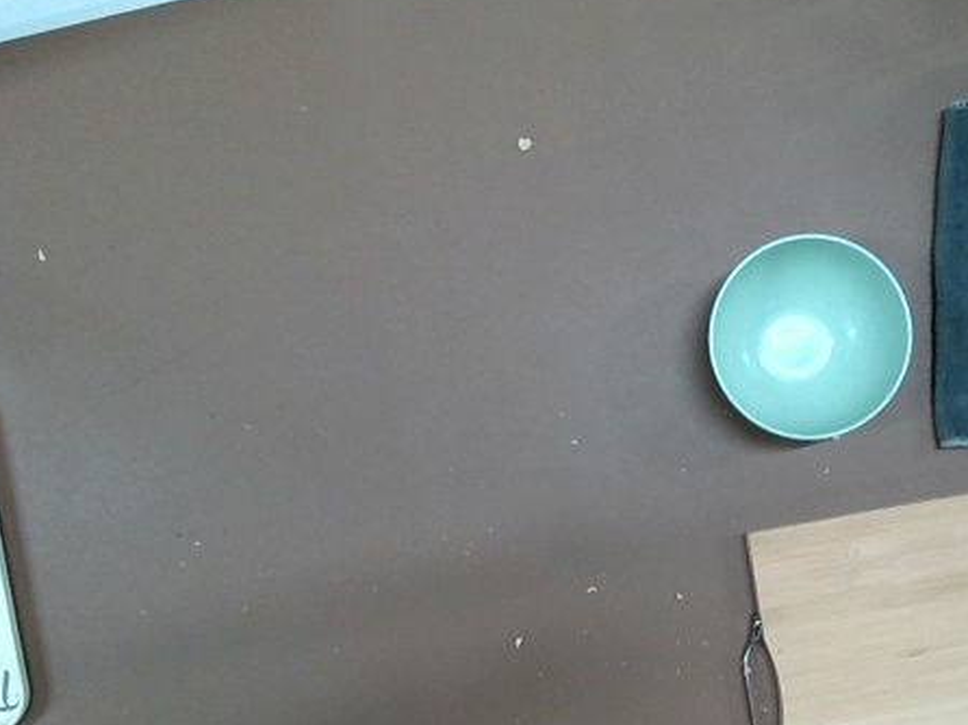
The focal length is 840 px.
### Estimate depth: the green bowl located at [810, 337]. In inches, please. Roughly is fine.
23

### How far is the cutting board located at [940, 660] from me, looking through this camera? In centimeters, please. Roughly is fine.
60

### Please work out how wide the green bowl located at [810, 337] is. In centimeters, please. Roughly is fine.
13

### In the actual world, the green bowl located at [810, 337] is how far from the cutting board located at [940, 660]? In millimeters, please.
249

